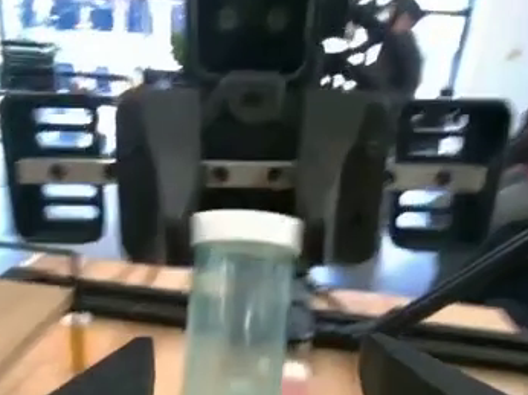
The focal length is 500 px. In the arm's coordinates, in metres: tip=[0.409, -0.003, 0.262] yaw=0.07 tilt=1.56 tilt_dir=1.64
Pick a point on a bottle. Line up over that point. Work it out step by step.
Bottle: pixel (234, 372)
Where the gripper would land: (256, 357)
Offset right in the image ~ -0.005 m
Offset up in the image ~ -0.004 m
Image right, in the arm's axes = (cos(yaw), sin(yaw)) = (cos(0.07), sin(0.07)) = (0.998, 0.070)
Image up, in the arm's axes = (-sin(yaw), cos(yaw)) = (-0.070, 0.998)
Move = offset right * image right + offset up * image up = -0.005 * (0.998, 0.070) + (-0.004) * (-0.070, 0.998) = (-0.005, -0.004) m
Goal = tip + move = (0.409, -0.003) + (-0.005, -0.004) = (0.404, -0.007) m
Distance to move = sqrt((-0.005)**2 + (-0.004)**2) = 0.006 m
Lined up before the move (within 0.02 m)? 0.006 < 0.02, so yes
